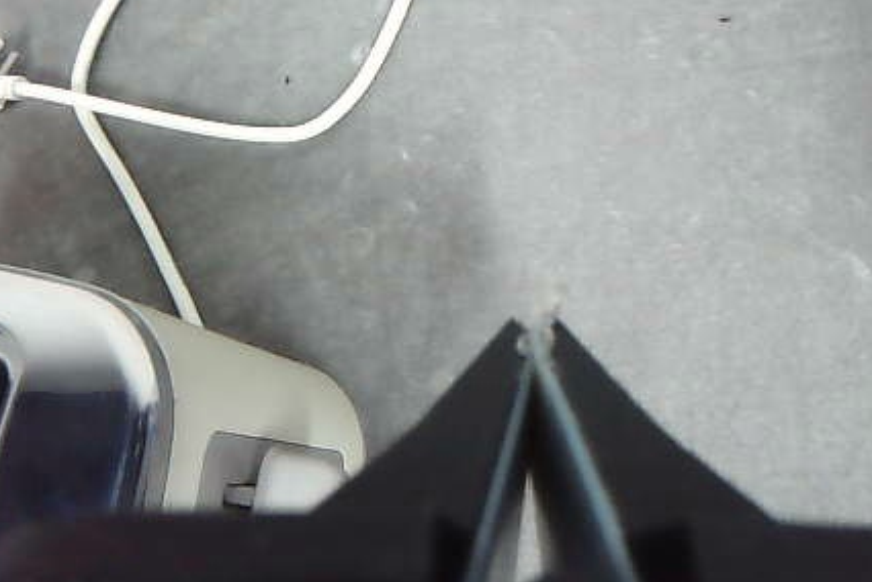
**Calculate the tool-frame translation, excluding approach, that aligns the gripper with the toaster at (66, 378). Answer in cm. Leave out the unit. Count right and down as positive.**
[-12.8, 7.0]

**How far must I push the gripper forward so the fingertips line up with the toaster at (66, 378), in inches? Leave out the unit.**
3.7

